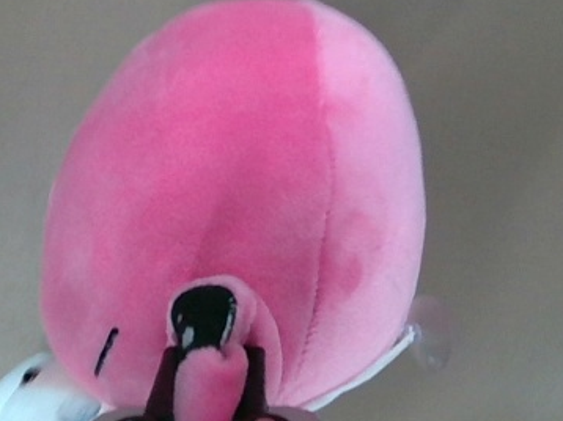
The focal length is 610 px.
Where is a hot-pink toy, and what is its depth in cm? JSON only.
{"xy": [244, 159], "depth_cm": 18.0}
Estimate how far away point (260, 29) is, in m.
0.201
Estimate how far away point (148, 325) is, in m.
0.164
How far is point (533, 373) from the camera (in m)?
0.539
